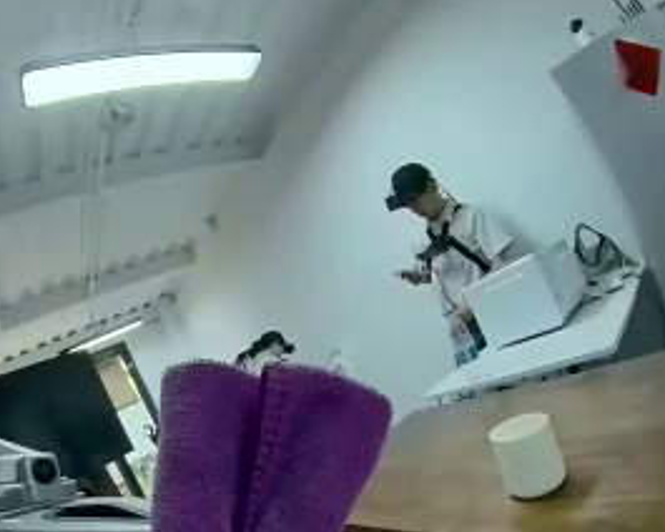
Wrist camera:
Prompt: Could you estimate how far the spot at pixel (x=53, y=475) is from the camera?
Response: about 17 cm

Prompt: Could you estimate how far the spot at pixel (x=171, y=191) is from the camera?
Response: about 357 cm

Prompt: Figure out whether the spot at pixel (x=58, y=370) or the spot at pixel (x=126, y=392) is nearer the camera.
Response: the spot at pixel (x=58, y=370)

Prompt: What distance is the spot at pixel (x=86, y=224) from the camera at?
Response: about 310 cm

